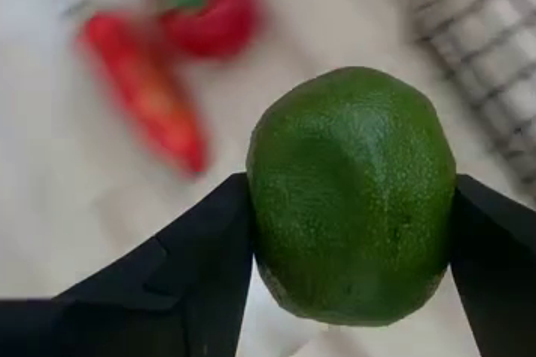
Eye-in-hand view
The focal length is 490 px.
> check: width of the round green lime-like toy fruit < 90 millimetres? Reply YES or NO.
YES.
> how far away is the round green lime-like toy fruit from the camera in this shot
The depth is 84 millimetres.
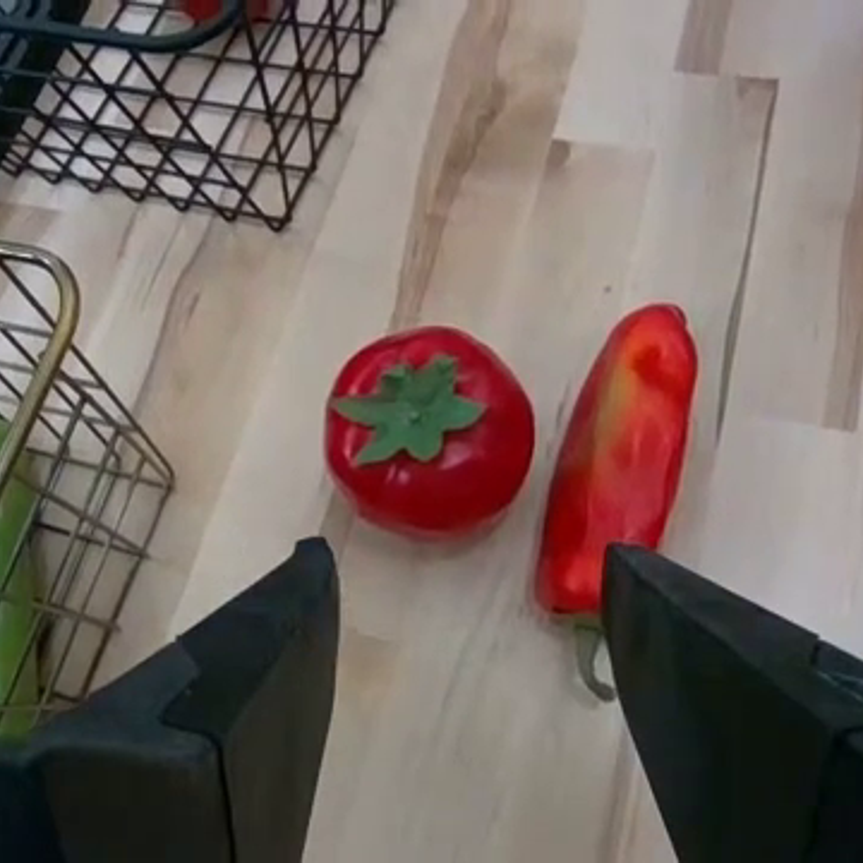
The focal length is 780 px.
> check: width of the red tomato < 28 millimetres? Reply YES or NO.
NO.
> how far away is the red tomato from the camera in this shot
The depth is 226 millimetres.
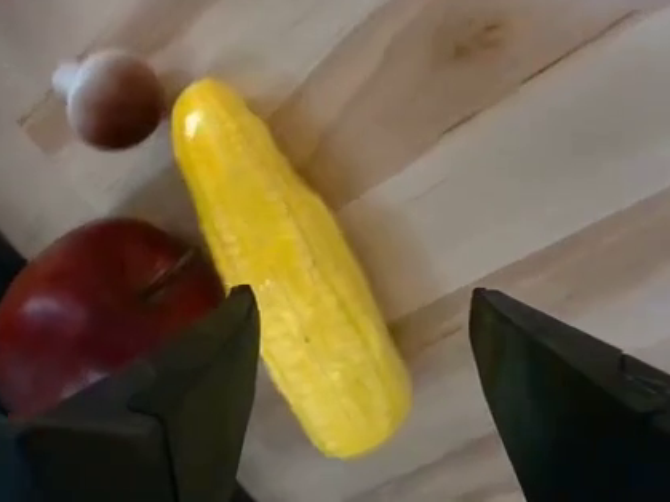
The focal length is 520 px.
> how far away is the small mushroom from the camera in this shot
The depth is 148 millimetres.
